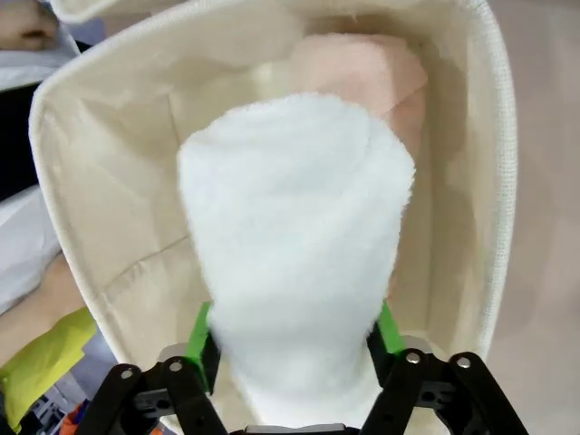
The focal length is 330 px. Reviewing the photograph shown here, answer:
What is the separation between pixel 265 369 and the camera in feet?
0.408

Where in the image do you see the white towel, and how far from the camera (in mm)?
[299, 254], 101 mm

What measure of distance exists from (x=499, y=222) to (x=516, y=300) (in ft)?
0.699

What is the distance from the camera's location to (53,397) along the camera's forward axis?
8.284ft

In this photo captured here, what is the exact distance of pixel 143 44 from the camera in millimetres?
115

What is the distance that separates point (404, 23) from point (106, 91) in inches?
6.66

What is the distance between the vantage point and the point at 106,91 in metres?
0.162

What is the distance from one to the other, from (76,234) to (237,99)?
0.149 meters

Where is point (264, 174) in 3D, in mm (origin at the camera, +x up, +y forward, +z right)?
(14, 94, -8)

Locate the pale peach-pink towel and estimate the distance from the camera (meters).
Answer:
(362,67), 0.145 meters

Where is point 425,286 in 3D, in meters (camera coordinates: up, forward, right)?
(-0.052, 0.251, 0.111)

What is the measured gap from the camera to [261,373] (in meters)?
0.127

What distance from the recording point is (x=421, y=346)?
10.9 cm

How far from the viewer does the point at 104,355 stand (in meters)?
1.893

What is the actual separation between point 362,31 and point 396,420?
175 mm

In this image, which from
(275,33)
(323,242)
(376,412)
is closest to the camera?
(376,412)

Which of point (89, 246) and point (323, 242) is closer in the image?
point (323, 242)

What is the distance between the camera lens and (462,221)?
18.1cm

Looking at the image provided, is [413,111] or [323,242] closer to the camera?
[323,242]
